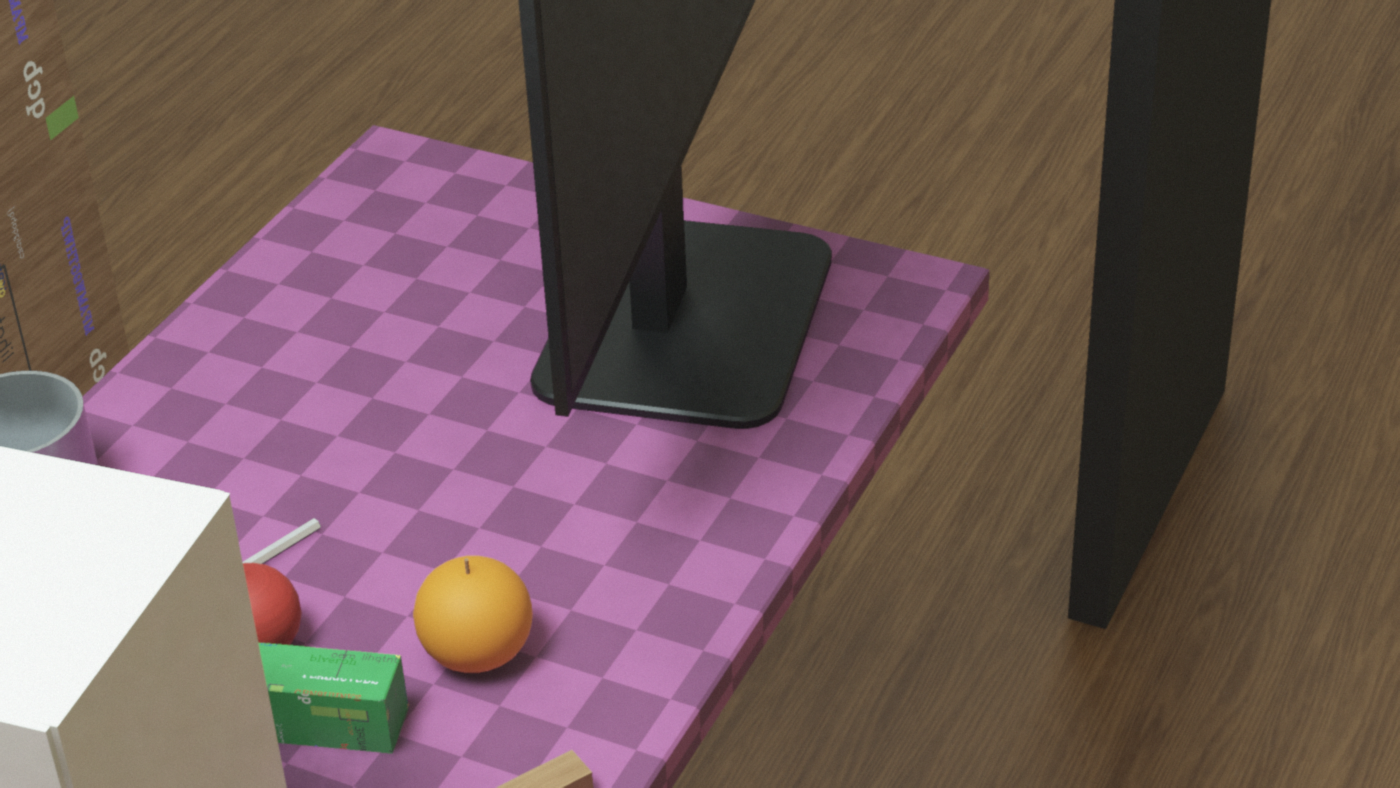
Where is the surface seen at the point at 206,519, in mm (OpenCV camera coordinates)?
(-223, 57, 1129)

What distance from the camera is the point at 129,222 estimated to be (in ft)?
11.281

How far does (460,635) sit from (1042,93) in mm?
2377

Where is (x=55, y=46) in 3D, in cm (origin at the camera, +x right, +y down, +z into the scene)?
(-52.8, -28.5, 204.3)

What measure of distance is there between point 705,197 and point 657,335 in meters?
1.769

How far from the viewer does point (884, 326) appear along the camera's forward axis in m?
1.702

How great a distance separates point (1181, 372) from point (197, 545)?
1813 millimetres

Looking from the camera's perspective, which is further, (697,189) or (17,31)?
(697,189)

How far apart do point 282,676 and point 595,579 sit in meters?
0.212

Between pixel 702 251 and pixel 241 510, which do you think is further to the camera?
pixel 702 251

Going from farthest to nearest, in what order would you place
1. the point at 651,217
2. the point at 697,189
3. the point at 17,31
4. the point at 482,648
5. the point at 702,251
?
the point at 697,189 > the point at 17,31 > the point at 702,251 > the point at 651,217 > the point at 482,648

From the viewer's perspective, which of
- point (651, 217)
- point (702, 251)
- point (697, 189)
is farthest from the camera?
point (697, 189)

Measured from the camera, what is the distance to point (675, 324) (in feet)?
5.560

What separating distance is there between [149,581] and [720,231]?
75.8 cm

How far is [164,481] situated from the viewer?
1.167m

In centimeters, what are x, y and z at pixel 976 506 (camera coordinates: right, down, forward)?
(32.2, 13.1, 290.1)

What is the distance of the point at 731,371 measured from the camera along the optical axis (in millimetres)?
1651

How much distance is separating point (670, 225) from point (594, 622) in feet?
1.012

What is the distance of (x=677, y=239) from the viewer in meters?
1.682

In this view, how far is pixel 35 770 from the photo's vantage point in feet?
3.429

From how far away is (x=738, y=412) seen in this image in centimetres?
161.6

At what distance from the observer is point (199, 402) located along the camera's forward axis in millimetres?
1660

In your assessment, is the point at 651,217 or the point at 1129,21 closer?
the point at 651,217
